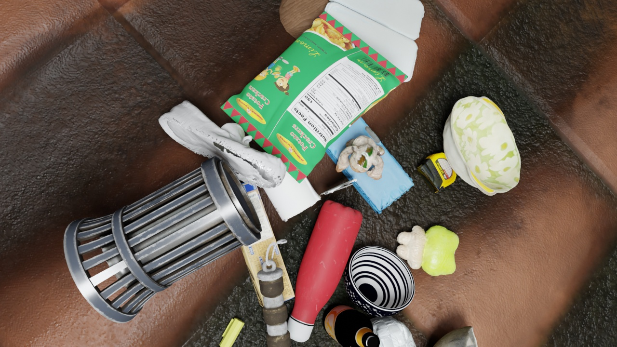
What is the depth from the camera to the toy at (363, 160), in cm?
73.8
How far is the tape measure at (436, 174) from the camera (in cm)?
83.7
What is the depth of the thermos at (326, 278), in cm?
74.9
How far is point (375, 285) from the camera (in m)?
0.727
